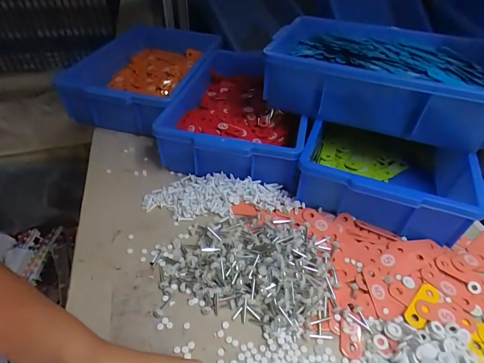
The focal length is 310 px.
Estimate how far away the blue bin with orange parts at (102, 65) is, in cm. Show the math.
Edge pixels: (78, 122), (218, 35)
Real size ~ 37.5 cm
Apparent size = sqrt((218 - 78)**2 + (122 - 35)**2) = 165 px
Distance from the camera = focal length * real size / apparent size = 310 * 37.5 / 165 = 70.5 cm
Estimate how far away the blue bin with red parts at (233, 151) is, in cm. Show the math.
Edge pixels: (152, 125), (307, 125)
Real size ~ 30.3 cm
Apparent size = 307 - 152 = 155 px
Distance from the camera = focal length * real size / apparent size = 310 * 30.3 / 155 = 60.6 cm
